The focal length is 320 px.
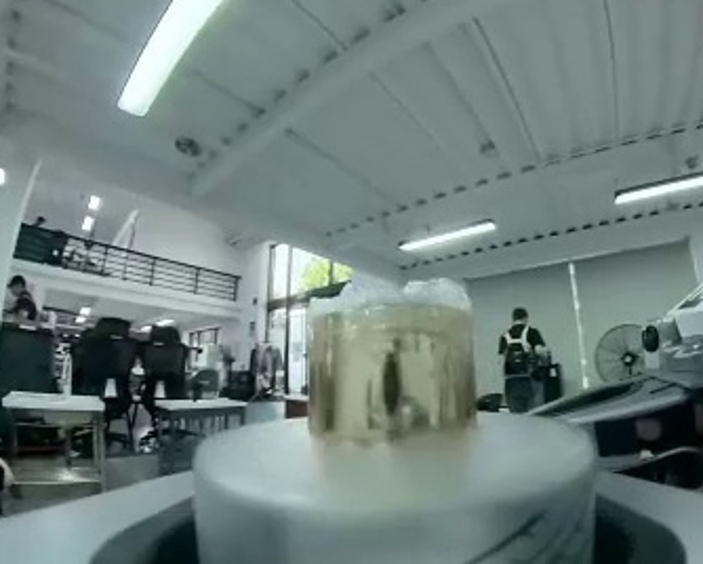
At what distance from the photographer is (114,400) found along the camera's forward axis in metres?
2.449

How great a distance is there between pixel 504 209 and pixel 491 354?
2.426 metres

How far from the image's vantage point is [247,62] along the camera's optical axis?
1925 mm

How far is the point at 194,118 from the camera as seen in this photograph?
7.951 ft

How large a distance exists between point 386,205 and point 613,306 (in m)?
3.674

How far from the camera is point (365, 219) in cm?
419.9

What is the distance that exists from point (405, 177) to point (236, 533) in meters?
3.430

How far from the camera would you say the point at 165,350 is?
2.894 m

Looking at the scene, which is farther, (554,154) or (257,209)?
(257,209)

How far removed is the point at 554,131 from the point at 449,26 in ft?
4.964

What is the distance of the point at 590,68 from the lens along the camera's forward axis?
1.640 metres

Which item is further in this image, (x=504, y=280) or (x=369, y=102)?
(x=504, y=280)

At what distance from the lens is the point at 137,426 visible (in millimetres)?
3084

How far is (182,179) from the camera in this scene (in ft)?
10.539

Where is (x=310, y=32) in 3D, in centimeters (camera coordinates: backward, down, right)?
(-172.2, -153.5, -28.7)

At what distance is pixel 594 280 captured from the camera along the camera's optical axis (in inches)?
159.32

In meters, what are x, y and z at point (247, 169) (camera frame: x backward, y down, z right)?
(-3.162, -1.147, -1.069)

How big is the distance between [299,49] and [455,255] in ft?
14.374

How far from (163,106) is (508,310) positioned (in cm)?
514.1

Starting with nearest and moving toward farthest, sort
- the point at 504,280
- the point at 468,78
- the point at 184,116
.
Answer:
the point at 468,78 < the point at 184,116 < the point at 504,280

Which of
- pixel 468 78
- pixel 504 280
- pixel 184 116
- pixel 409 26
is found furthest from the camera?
pixel 504 280

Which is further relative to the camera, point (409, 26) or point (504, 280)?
point (504, 280)

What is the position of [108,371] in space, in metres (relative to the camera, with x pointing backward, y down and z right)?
(-2.470, 0.749, -2.182)
